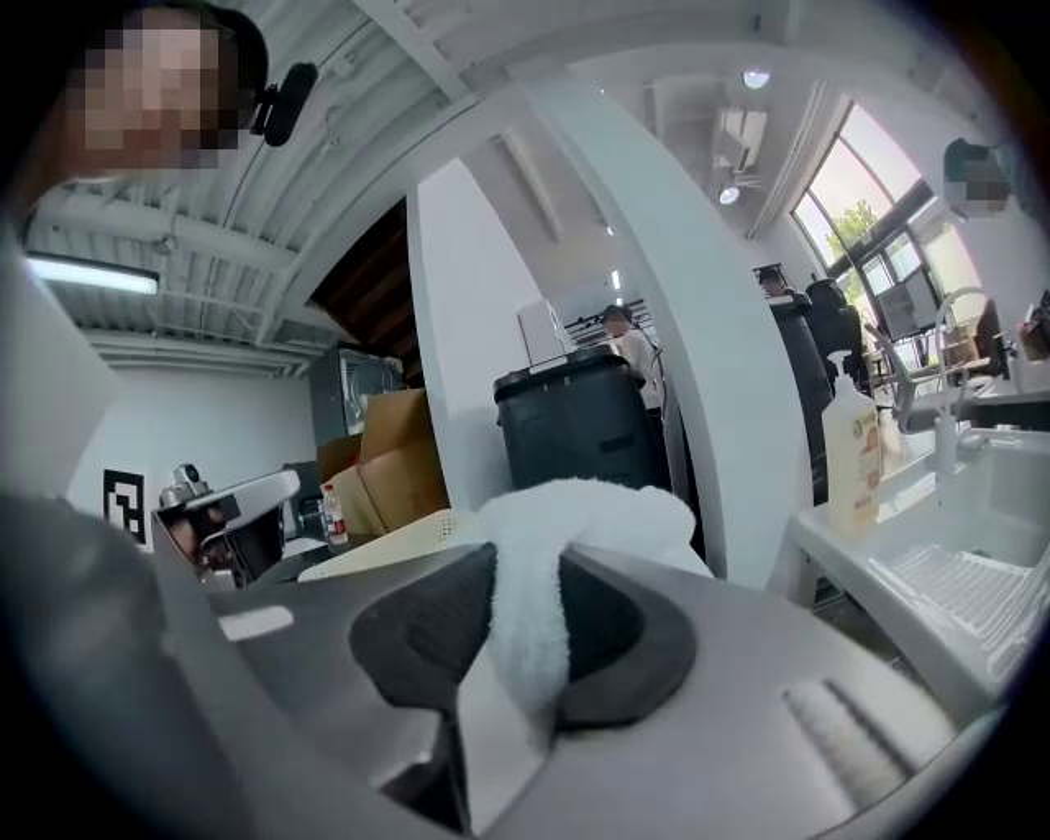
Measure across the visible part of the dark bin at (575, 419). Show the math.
Real span ≈ 52.1 cm
Opposite edges: (505, 441), (645, 412)
Span in the image = √((645 − 505)² + (441 − 412)²) = 143 px
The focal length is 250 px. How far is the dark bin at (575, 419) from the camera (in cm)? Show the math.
Depth = focal length × real span / span in the image = 250 × 52.1 / 143 = 91.1 cm
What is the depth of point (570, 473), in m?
0.828
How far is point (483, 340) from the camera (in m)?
1.357
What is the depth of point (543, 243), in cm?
551.9
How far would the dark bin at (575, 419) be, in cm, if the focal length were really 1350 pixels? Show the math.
Depth = focal length × real span / span in the image = 1350 × 52.1 / 143 = 491.9 cm
